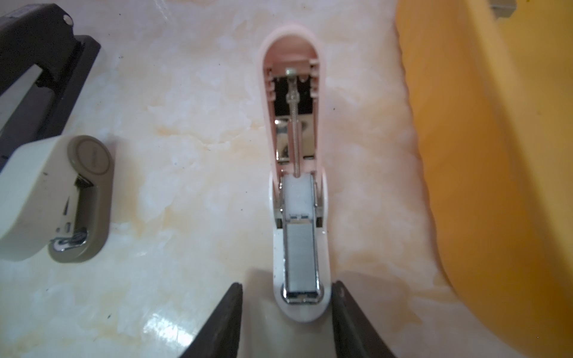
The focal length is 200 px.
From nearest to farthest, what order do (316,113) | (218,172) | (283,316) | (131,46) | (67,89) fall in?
(316,113) → (283,316) → (218,172) → (67,89) → (131,46)

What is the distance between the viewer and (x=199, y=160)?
129 millimetres

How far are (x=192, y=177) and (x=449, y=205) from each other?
0.134 m

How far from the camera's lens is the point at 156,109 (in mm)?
146

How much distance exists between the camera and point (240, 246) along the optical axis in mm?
109

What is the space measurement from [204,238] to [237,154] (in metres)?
0.051

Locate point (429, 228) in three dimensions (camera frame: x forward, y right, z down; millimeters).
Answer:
(105, 75, 24)

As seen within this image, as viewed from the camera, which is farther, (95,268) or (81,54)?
(81,54)

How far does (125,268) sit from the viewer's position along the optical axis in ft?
0.363

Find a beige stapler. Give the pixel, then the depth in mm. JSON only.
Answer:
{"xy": [59, 198], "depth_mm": 99}

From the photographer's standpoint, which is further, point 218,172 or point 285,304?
point 218,172

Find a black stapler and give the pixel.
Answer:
(37, 62)

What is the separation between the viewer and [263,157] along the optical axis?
0.126m

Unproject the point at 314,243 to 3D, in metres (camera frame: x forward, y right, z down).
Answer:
(0.090, 0.013, 0.027)

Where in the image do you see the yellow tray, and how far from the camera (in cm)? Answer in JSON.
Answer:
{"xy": [496, 155], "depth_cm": 5.8}

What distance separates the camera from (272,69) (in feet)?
0.210

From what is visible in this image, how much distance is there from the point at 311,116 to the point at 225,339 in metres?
0.085

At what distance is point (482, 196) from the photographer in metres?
0.064

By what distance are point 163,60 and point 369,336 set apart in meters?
0.211

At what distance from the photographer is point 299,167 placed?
9.2 centimetres
